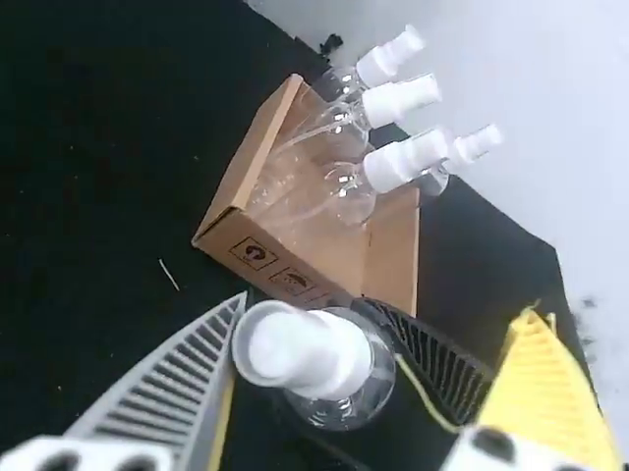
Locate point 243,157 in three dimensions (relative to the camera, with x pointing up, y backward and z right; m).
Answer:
(0.049, -0.305, -0.042)

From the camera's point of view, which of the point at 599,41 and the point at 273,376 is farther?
the point at 599,41

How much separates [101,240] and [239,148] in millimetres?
136

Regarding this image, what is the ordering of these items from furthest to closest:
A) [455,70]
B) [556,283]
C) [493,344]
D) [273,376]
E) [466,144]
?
[455,70] > [556,283] > [493,344] > [466,144] > [273,376]

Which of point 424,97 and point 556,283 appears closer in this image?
point 424,97

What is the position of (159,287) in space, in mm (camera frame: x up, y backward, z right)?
(-33, -253, -82)

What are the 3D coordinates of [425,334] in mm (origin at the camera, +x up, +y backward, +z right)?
(-38, -163, 44)

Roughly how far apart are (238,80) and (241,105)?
0.027m

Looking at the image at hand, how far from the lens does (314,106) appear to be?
1.041ft

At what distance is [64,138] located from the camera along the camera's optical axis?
0.840 ft

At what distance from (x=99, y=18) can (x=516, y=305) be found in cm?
52.2

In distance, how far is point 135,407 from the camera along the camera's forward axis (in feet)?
0.272

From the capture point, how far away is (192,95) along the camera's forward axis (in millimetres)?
341

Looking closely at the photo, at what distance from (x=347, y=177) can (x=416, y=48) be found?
0.104 m

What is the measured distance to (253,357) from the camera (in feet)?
0.334

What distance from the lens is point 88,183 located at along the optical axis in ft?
0.832

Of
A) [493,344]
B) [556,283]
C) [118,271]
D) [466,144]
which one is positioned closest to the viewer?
[118,271]

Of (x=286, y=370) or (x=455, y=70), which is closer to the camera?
(x=286, y=370)

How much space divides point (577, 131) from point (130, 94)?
32.88 inches

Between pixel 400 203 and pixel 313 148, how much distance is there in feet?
0.387

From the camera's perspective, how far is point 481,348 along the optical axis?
1.471 ft

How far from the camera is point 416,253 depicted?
13.77 inches

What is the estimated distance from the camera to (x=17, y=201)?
0.735 ft
